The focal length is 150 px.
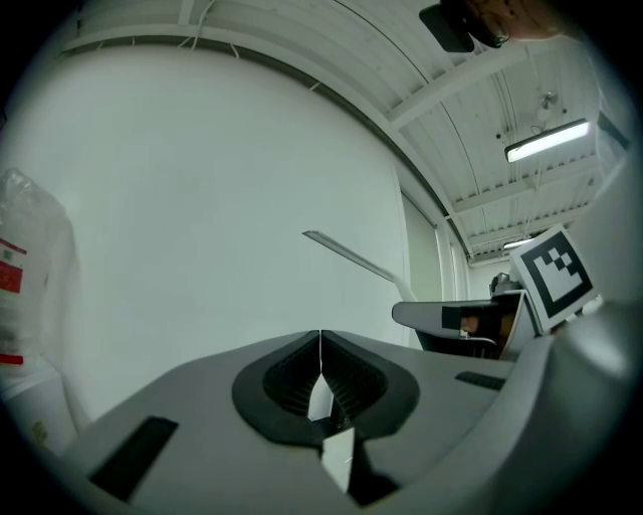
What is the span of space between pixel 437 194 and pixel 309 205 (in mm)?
2098

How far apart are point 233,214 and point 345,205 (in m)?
0.50

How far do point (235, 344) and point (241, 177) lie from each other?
0.53m

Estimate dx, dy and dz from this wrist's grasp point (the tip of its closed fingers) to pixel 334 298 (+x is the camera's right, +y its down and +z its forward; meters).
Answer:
(0.040, 0.106, 0.464)

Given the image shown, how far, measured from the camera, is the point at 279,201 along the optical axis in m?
0.52

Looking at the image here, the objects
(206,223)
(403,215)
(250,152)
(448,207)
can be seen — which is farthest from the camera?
(448,207)

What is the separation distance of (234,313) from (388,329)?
28.36 inches

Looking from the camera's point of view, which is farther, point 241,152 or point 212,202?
point 241,152

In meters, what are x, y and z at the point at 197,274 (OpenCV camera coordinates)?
(-0.336, 0.046, 0.342)

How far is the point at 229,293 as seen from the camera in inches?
15.10

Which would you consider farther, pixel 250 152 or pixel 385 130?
pixel 385 130

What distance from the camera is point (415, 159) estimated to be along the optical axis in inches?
51.67

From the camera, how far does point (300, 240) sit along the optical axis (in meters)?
0.54

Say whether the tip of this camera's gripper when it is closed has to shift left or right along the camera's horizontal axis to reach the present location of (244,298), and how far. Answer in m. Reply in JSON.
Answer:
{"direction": "left", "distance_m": 0.231}

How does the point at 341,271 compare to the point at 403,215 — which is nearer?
the point at 341,271

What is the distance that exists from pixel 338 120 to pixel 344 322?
1.33 metres

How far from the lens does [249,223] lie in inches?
17.67

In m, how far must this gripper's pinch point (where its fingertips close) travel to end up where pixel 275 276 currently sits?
0.39

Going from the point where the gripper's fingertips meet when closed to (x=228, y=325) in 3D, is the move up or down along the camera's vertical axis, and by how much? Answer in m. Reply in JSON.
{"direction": "down", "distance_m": 0.137}

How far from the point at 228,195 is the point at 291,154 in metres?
0.35

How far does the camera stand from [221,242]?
39.3 cm

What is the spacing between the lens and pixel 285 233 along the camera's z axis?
0.51 meters

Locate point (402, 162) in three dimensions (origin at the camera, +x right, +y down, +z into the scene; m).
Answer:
(0.926, -1.089, 1.454)

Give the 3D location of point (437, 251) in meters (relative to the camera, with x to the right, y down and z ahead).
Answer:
(1.798, -0.082, 2.020)

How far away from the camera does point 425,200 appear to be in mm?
1781

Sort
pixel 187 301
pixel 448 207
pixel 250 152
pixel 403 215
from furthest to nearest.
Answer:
pixel 448 207 > pixel 403 215 > pixel 250 152 > pixel 187 301

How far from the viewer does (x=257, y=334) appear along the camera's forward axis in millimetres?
403
